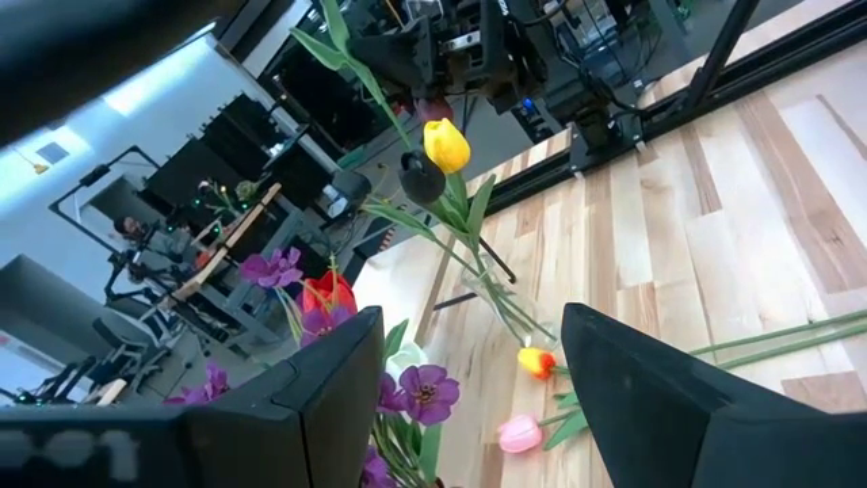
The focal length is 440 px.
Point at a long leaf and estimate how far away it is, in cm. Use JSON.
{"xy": [329, 56], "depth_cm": 36.6}
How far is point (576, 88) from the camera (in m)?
0.653
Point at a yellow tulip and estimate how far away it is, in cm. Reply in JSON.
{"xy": [447, 147], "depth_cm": 35.0}
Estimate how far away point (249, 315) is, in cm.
341.5
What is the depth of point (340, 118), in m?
4.945
